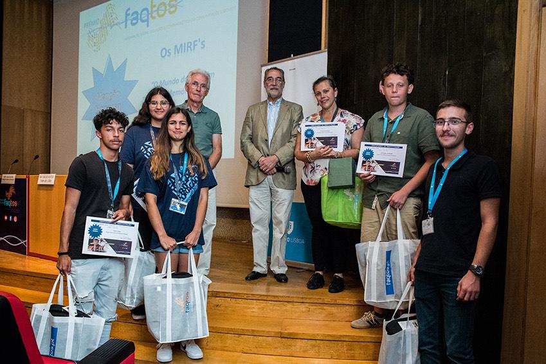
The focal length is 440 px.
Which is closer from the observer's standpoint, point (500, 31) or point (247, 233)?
point (500, 31)

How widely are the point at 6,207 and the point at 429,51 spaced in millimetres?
4602

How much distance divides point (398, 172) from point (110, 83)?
4.82 m

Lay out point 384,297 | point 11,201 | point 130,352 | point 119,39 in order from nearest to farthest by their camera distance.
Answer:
1. point 130,352
2. point 384,297
3. point 11,201
4. point 119,39

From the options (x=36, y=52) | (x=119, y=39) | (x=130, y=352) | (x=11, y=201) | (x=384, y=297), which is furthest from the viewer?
(x=36, y=52)

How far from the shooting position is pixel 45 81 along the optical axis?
7293 mm

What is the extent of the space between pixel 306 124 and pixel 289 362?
1512 mm

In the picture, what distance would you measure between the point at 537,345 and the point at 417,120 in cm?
131

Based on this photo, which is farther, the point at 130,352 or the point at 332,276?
the point at 332,276

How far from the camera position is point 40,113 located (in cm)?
723

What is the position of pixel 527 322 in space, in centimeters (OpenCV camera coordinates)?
(127, 70, 220)

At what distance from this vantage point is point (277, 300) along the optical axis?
2.92 metres

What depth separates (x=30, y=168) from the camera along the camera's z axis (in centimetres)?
703

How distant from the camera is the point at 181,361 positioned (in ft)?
8.22

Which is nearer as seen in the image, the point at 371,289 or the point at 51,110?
the point at 371,289

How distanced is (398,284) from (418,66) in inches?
62.7

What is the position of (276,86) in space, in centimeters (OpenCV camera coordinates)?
(2, -70, 326)

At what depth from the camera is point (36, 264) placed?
414cm

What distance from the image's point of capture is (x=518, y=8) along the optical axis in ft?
7.75

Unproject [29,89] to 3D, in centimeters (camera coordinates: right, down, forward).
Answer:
(-393, -149, 709)

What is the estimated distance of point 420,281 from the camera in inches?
84.0

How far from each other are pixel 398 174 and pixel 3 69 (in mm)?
6669

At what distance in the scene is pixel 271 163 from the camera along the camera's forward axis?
319cm
